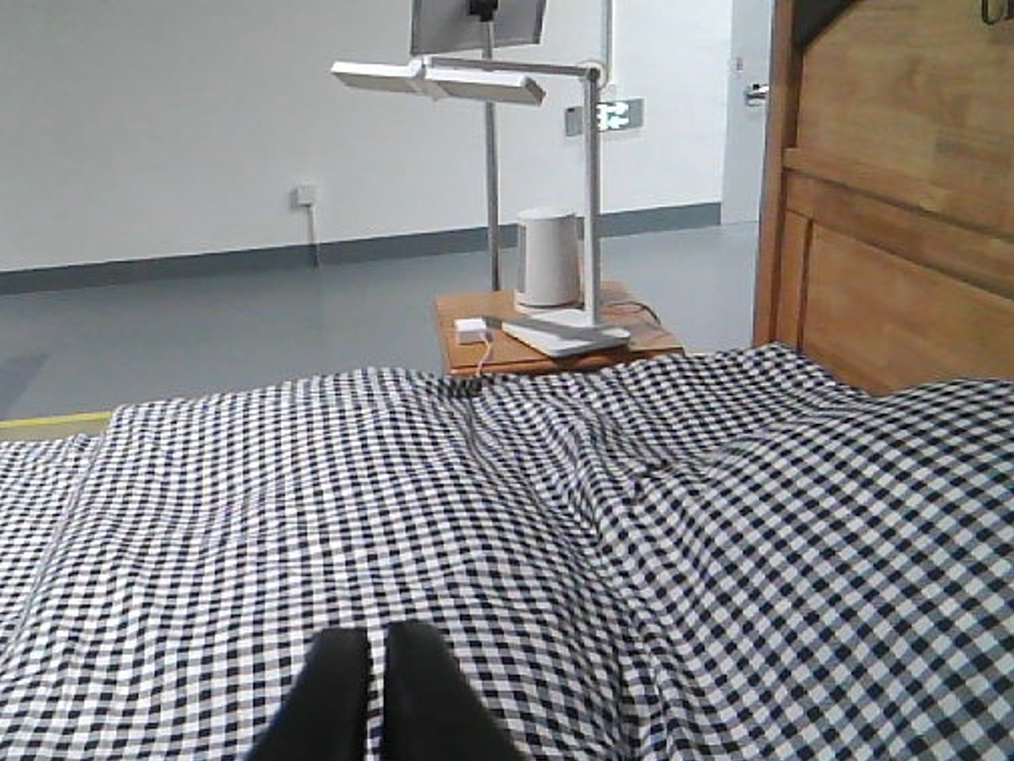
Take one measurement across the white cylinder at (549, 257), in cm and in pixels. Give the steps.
Real size: about 18.4 cm
Edges: (549, 207), (549, 306)
Apparent size = 306 - 207 = 99 px
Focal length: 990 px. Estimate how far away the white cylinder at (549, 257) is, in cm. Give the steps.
Distance = focal length * real size / apparent size = 990 * 18.4 / 99 = 184.0 cm
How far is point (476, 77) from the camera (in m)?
1.488
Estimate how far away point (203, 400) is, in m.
1.418
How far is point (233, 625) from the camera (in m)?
0.849
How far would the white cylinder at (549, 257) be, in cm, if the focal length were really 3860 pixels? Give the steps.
Distance = focal length * real size / apparent size = 3860 * 18.4 / 99 = 717.4 cm
